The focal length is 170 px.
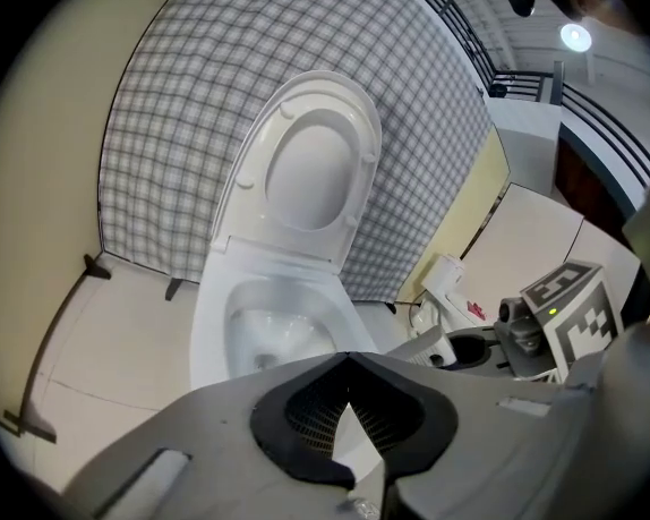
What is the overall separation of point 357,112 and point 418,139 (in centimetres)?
52.9

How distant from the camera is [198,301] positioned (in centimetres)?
25.3

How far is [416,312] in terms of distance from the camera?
1.349 metres

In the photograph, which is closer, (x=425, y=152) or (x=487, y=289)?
(x=425, y=152)

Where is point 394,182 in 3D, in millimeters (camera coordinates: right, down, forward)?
(343, -389, 772)

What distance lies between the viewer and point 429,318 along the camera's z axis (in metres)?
1.200

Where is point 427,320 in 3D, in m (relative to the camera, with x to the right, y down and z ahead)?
(0.828, 0.493, 1.208)

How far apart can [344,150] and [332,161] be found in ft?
0.166

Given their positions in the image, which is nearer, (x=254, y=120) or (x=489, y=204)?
(x=254, y=120)

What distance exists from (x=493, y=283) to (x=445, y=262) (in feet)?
2.535

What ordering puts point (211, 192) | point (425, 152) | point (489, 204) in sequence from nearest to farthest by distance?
point (211, 192)
point (425, 152)
point (489, 204)

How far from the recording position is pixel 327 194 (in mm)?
479

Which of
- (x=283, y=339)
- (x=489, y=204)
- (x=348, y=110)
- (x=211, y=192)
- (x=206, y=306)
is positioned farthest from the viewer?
(x=489, y=204)

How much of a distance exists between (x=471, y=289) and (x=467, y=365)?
191.4 centimetres

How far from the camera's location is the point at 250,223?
393 mm

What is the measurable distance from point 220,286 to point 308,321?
273mm

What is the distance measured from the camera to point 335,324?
16.44 inches

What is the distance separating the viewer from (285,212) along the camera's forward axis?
455 millimetres

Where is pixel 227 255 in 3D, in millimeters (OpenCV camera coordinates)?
(-228, -11, 374)

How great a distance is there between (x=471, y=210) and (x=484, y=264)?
0.638m

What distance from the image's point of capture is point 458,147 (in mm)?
769

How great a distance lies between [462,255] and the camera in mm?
1527

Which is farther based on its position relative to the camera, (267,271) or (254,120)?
(254,120)
